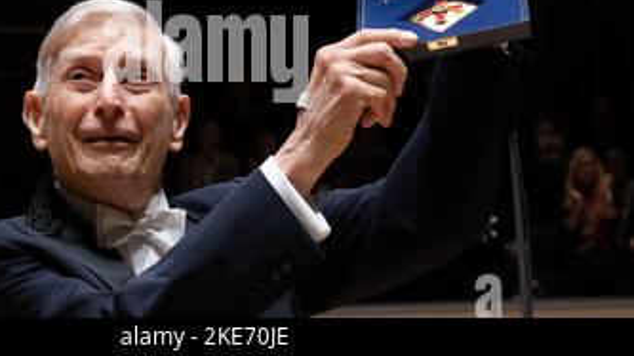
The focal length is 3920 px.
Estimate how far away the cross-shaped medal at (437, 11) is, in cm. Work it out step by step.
Edge pixels: (415, 13), (468, 12)
Physical size ≈ 5.6 cm
Size in the image = √((468 - 415)² + (13 - 12)²) = 53 px
Distance = focal length · physical size / size in the image = 3920 · 5.6 / 53 = 414.2 cm
